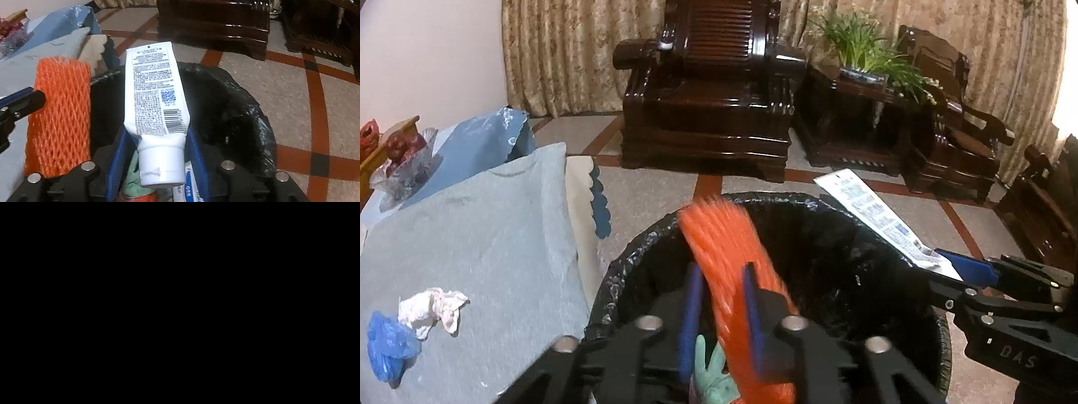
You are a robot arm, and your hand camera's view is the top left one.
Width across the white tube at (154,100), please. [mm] 44 millimeters
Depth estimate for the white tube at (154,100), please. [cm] 13.3 centimeters
